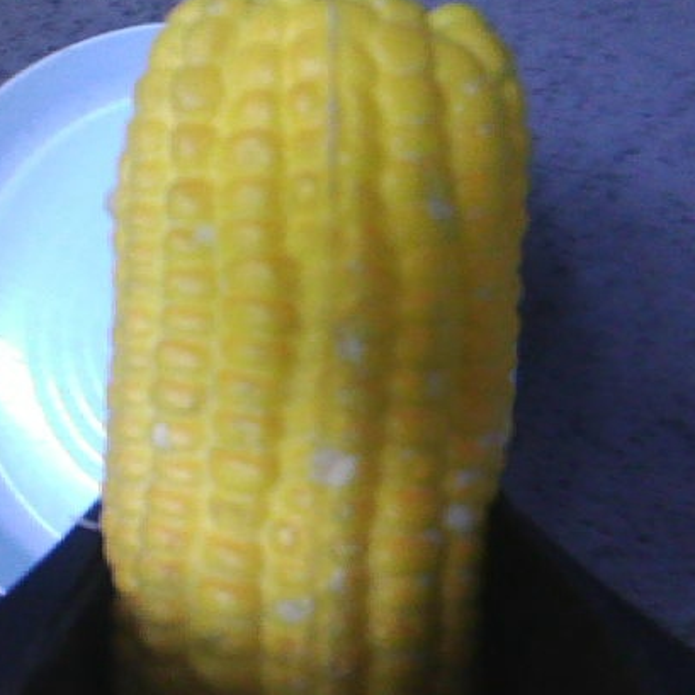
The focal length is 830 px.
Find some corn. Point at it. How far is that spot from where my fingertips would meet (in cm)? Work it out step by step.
Where the fingertips would meet: pixel (303, 551), depth ≈ 11.7 cm
Corn: pixel (318, 201), depth ≈ 8.2 cm
Ahead = object depth − fingertip depth = 8.2 − 11.7 = -3.5 cm
Right of the fingertips ≈ 0.1 cm
Down from the fingertips ≈ -4.4 cm
Straight-line distance = √(ahead² + right² + down²) = √((-3.5)² + 0.1² + (-4.4)²) = 5.6 cm
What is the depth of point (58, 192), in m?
0.27
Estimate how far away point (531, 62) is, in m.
0.26
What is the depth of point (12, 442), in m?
0.26
